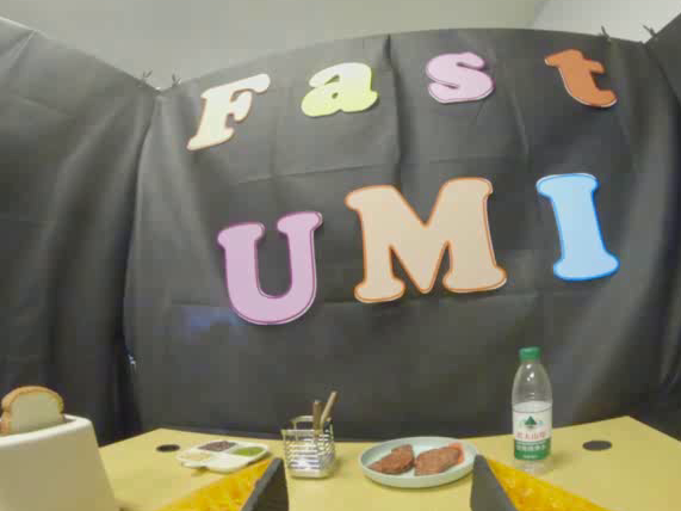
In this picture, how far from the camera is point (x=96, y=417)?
around 87.1 centimeters
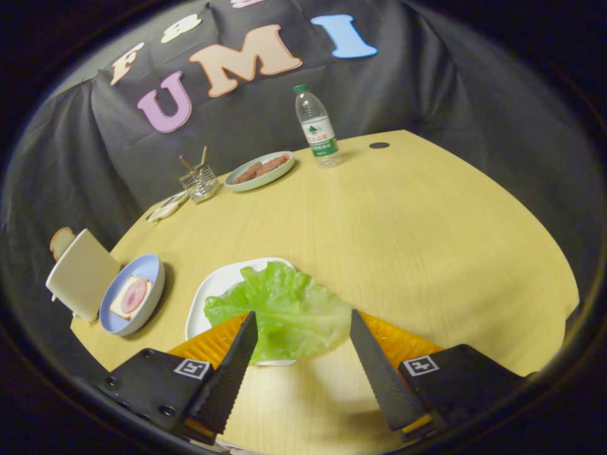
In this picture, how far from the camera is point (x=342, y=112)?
around 65.2 centimeters
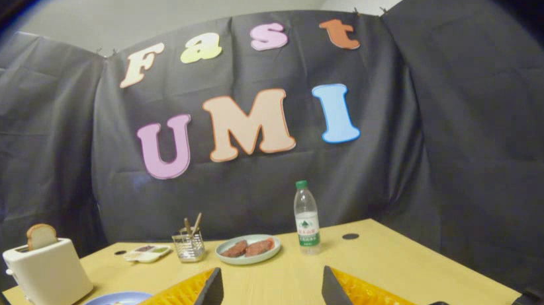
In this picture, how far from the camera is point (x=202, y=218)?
around 90.5 centimeters
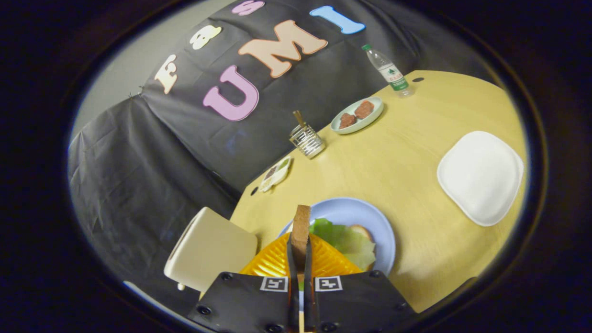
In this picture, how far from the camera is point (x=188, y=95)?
around 72.6 centimeters
